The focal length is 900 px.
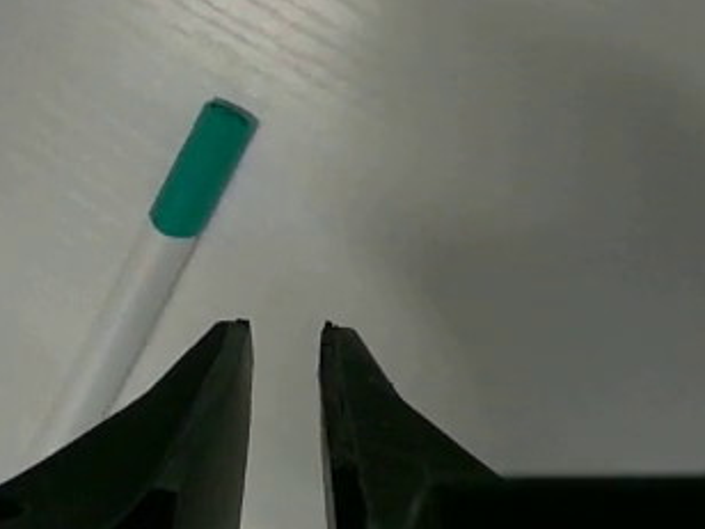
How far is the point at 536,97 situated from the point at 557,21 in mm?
16

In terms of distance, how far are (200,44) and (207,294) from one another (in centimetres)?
6.0

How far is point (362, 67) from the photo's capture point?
19.6 cm

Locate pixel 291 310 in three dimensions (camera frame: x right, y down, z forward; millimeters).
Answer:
(-15, 11, 218)

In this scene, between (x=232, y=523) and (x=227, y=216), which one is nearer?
(x=232, y=523)

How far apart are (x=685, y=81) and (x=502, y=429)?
0.09 m

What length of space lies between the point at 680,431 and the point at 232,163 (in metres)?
0.12

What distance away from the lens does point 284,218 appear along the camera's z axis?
0.21 meters

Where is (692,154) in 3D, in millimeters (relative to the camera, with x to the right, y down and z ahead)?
(73, -24, 194)

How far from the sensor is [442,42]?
7.58 inches

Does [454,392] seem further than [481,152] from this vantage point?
Yes

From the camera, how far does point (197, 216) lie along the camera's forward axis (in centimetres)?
21.1

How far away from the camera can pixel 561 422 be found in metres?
0.22

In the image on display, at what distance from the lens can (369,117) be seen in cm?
20.0

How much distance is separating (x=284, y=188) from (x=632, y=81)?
0.08m

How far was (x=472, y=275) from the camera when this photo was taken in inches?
8.24

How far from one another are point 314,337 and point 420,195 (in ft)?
0.14

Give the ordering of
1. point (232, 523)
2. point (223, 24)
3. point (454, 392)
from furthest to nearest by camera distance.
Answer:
point (454, 392), point (223, 24), point (232, 523)

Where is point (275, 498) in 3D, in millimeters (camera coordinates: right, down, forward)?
(-20, 61, 236)

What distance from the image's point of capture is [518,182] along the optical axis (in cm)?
20.1

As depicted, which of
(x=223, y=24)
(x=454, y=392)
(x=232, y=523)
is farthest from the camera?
(x=454, y=392)

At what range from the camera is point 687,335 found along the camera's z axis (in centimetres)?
20.8

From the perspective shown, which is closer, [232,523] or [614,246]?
[232,523]
